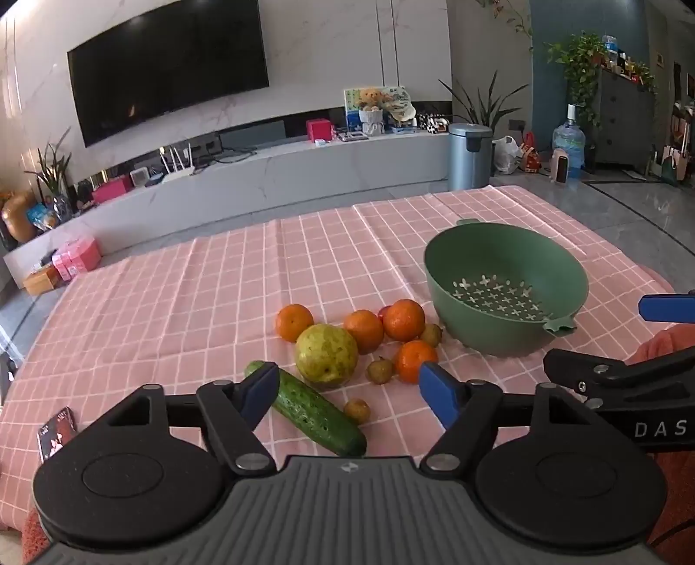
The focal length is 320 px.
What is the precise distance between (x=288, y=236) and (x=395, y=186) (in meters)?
1.431

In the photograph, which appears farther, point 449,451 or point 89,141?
point 89,141

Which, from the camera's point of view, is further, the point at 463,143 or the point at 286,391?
the point at 463,143

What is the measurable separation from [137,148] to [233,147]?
2.084 feet

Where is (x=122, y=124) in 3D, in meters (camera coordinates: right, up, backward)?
(-1.333, 0.977, -1.371)

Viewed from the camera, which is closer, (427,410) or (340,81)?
(427,410)

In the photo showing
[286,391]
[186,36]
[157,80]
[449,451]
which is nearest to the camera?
[449,451]

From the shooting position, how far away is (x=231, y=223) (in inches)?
66.45

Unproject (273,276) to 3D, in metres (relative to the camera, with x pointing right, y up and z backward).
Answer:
(-0.116, 0.021, -0.487)

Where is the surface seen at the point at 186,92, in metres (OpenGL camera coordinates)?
(-0.913, 1.110, -1.402)

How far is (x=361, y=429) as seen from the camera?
277 mm

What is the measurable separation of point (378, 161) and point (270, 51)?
3.039 feet

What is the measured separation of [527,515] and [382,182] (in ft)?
6.305

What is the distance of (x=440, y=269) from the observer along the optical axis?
39.1 cm

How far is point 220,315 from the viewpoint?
1.393 feet

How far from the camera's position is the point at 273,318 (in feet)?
1.348

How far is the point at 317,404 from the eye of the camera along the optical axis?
10.38 inches

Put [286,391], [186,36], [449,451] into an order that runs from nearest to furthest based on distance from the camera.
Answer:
[449,451] → [286,391] → [186,36]

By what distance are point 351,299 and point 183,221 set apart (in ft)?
5.309

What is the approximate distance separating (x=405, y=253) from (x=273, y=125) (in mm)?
1647

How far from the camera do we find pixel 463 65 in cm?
170.5

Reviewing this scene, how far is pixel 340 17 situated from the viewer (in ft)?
4.568

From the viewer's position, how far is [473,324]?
0.281m
